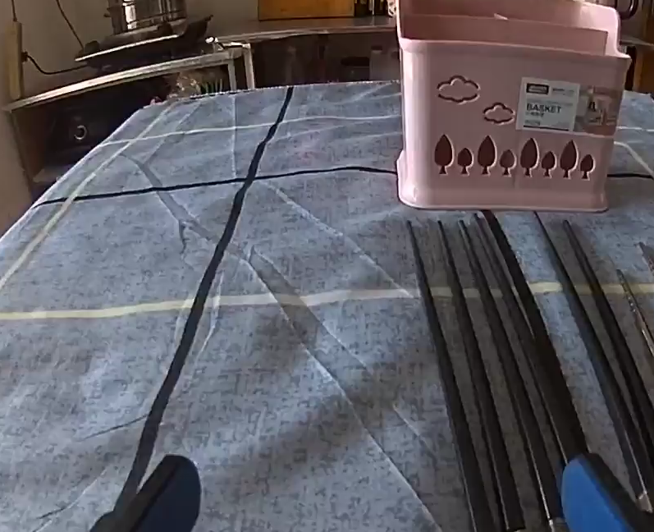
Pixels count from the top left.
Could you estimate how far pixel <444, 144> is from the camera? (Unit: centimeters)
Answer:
30.5 cm
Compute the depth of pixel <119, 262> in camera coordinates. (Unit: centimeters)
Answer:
29.6 cm
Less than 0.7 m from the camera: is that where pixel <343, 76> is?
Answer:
no
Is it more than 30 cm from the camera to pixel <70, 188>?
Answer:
yes
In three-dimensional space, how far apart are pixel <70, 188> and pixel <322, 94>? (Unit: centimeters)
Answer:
31.6 cm
